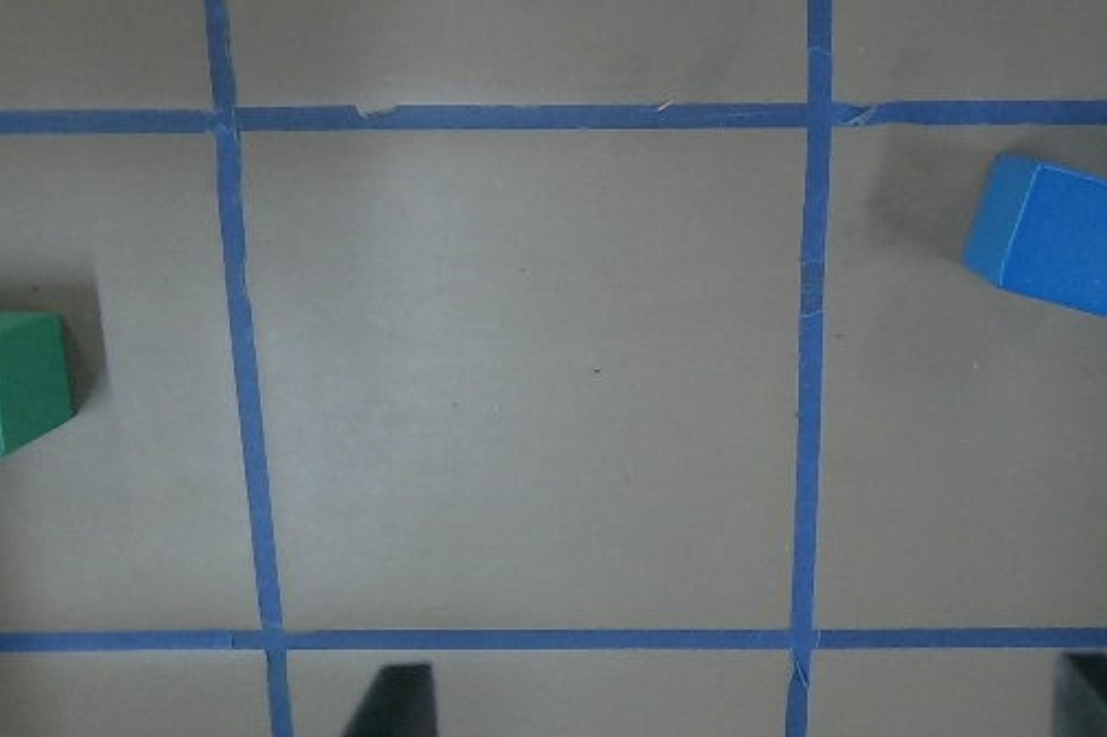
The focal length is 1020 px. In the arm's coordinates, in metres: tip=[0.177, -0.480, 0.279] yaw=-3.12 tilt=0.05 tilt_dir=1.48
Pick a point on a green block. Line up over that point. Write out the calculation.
Green block: pixel (14, 381)
Going straight down, the gripper lands at: (695, 345)
Gap right in the picture ≈ -0.274 m
Gap up in the picture ≈ -0.001 m
Picture right, in the arm's axes = (cos(yaw), sin(yaw)) = (cos(-3.12), sin(-3.12)) = (-1.000, -0.022)
Picture up, in the arm's axes = (-sin(yaw), cos(yaw)) = (0.022, -1.000)
Move = gap right · picture right + gap up · picture up = -0.274 · (-1.000, -0.022) + (-0.001) · (0.022, -1.000) = (0.274, 0.007) m
Goal = tip + move = (0.177, -0.480) + (0.274, 0.007) = (0.451, -0.473) m
Length of the move = √(0.274² + 0.007²) = 0.274 m
Lined up already (within 0.02 m)? 0.274 ≥ 0.02, so no
